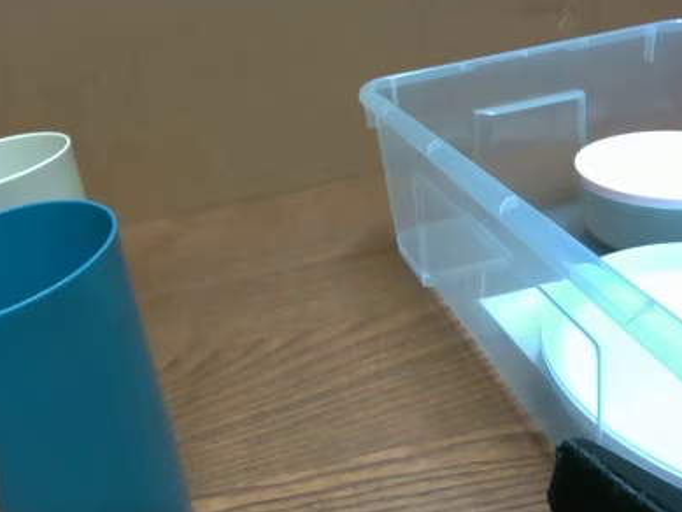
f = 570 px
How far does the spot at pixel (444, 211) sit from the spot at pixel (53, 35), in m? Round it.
They're about 0.40m apart.
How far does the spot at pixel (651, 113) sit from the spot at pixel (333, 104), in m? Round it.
They're about 0.28m apart.
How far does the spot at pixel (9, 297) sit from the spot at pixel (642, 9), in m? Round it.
They're about 0.66m apart.
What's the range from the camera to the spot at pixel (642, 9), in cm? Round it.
It's about 62cm away.
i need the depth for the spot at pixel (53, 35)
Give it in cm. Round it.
49cm from the camera.
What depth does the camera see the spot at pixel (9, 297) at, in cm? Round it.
The spot at pixel (9, 297) sits about 23cm away.
